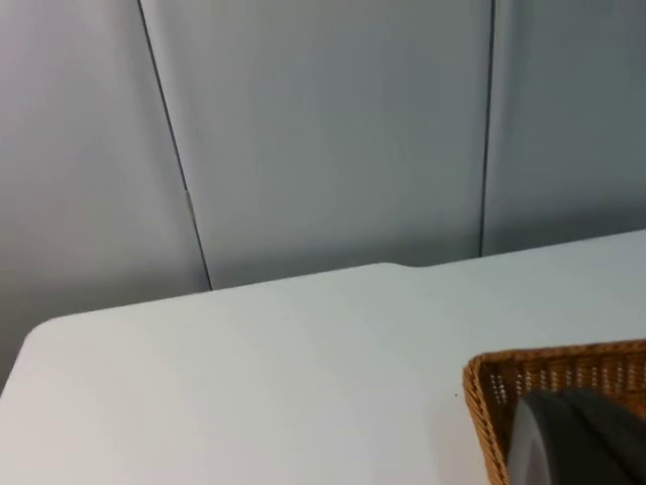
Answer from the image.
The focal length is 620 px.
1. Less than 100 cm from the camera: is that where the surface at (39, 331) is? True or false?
True
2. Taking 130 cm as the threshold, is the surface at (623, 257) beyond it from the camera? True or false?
False
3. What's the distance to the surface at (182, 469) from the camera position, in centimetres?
Roughly 59.5 cm
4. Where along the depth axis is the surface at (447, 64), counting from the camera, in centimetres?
Roughly 77.4 cm
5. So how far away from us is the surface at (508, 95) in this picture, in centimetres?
Roughly 80.3 cm
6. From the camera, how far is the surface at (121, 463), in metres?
Roughly 0.612 m
